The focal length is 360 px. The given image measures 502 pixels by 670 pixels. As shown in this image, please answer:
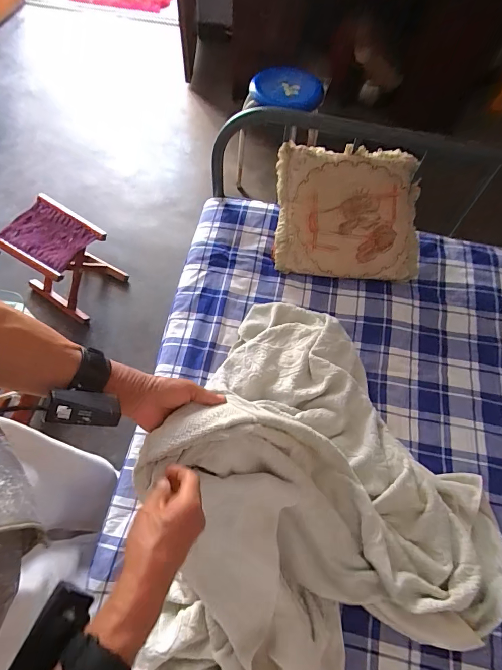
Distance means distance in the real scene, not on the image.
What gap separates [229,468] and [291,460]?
117mm

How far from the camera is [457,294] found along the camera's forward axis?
992mm

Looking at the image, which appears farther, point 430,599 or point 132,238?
point 132,238

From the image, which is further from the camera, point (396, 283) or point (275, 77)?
point (275, 77)

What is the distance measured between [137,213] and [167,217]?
0.453ft

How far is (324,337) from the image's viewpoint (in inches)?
32.49

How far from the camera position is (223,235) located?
1.03 metres

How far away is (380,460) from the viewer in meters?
0.71

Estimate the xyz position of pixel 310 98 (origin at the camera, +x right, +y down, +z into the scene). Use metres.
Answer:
(0.240, -0.945, 1.497)

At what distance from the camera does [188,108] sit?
2.21m

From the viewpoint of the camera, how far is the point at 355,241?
0.96 metres

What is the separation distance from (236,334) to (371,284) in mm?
394

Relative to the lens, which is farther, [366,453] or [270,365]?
[270,365]

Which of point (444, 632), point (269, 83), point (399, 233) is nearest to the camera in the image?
point (444, 632)

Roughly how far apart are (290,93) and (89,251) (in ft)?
3.54

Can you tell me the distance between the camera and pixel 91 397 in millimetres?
370

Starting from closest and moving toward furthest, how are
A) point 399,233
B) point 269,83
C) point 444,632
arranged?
point 444,632, point 399,233, point 269,83

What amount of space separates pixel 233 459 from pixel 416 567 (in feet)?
1.50

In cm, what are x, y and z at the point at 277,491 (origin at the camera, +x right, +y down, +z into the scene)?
(3.9, 23.0, 51.7)

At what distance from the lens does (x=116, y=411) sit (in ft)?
1.24

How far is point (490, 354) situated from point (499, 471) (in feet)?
0.94

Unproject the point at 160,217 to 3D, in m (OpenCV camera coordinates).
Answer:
(-0.422, -0.548, 1.710)

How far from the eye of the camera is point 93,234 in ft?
4.21
